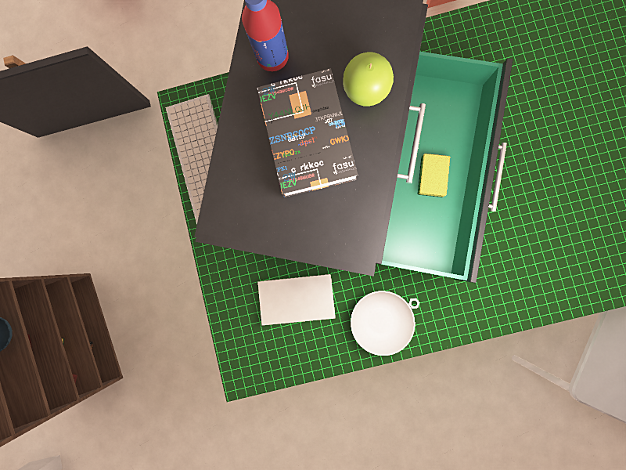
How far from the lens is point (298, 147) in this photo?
0.60 m

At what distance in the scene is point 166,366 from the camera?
1858 mm

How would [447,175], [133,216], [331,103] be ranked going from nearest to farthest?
[331,103] < [447,175] < [133,216]

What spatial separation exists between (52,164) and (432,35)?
78.11 inches

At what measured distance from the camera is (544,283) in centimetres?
96.3

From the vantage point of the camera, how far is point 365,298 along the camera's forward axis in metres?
0.95

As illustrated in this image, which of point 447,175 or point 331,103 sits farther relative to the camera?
point 447,175

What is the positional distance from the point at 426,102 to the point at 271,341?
72.7 cm

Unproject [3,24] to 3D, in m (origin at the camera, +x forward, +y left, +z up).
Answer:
(2.039, 1.729, 1.174)

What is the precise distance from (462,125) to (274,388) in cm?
82.0

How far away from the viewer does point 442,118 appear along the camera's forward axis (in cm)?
86.7

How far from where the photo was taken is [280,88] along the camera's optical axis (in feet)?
2.00

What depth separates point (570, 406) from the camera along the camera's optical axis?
173.7 centimetres

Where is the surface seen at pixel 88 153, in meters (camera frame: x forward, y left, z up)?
(1.959, 1.204, 0.439)

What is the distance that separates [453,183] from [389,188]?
0.31 meters

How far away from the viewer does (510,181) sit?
0.99 metres

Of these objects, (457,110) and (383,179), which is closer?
(383,179)
